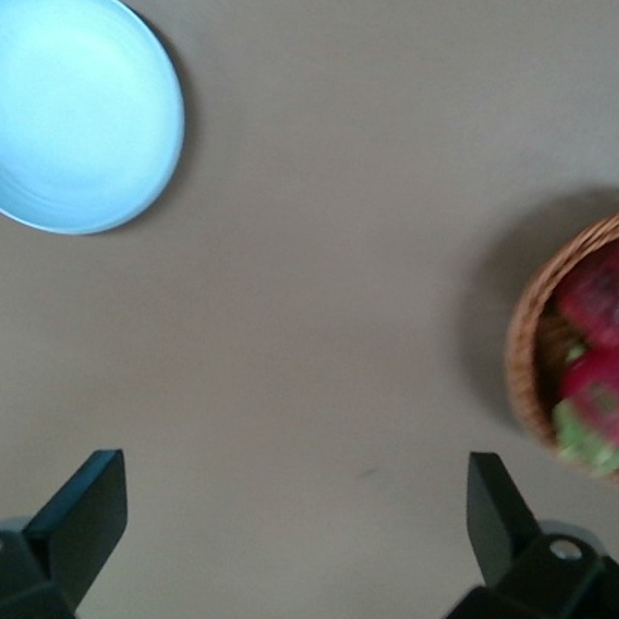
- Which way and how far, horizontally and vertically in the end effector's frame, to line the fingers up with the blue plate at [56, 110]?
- 21.9 centimetres left, 16.3 centimetres up
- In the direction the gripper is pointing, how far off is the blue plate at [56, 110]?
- 32.8 centimetres
